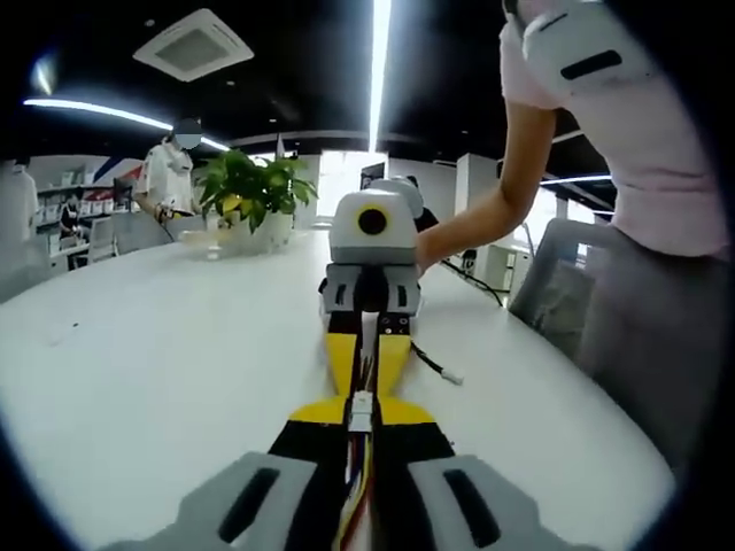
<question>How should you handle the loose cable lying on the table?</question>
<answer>Grip it gently by its connector and avoid tugging on the wires.</answer>
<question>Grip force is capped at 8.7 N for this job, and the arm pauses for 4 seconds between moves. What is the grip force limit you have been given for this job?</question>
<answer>8.7 N</answer>
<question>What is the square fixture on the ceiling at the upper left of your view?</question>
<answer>A ceiling air-conditioning vent</answer>
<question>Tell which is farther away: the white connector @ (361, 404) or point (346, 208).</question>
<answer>point (346, 208)</answer>
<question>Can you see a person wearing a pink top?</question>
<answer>Yes, a person in a pink top is standing on the right.</answer>
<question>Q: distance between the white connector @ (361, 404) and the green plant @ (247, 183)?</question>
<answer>64.3 cm</answer>
